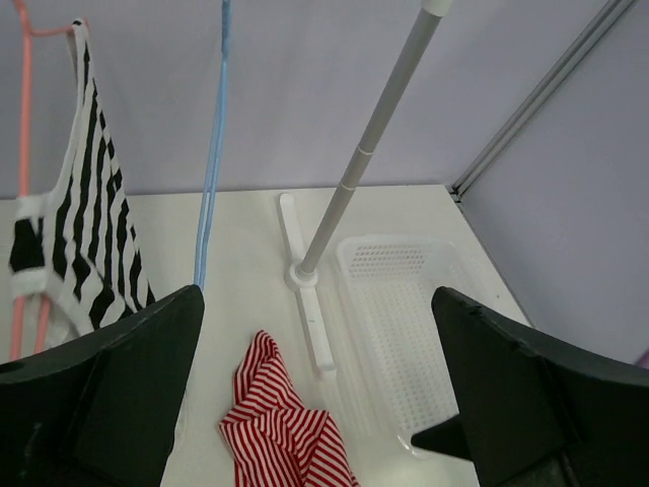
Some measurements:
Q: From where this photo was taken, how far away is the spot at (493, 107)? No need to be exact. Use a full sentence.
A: Relative to the camera, the spot at (493, 107) sits at a depth of 33 inches.
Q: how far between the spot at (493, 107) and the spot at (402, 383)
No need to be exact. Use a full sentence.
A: The Euclidean distance from the spot at (493, 107) to the spot at (402, 383) measures 24 inches.
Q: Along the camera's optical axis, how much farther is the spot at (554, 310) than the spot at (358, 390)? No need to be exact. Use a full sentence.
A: Along the optical axis, the spot at (554, 310) is offset behind the spot at (358, 390) by 10 inches.
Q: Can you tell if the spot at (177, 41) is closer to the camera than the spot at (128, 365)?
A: nope
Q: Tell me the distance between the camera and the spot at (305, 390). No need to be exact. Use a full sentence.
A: Along the camera's viewing axis, the spot at (305, 390) is 24 inches out.
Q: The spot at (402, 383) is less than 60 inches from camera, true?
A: yep
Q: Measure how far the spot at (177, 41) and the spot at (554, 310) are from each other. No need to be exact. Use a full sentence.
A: The distance of the spot at (177, 41) from the spot at (554, 310) is about 35 inches.
